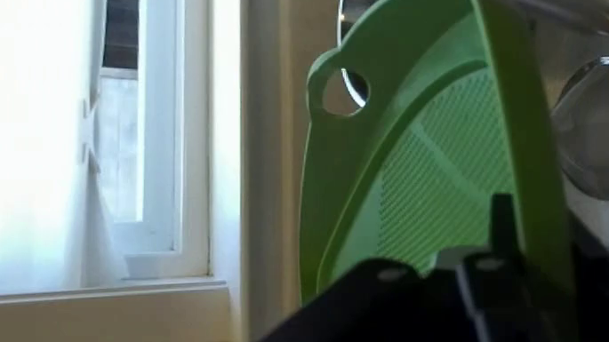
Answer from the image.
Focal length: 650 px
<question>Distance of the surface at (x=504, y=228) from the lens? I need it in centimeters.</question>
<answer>14.3 centimeters</answer>
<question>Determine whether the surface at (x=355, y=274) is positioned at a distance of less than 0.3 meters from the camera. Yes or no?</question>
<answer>yes</answer>
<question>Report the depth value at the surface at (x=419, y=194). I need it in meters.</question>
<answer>0.241 meters</answer>
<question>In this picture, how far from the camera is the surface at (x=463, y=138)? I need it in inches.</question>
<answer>8.6 inches</answer>
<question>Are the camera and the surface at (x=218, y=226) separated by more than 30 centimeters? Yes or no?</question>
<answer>yes</answer>
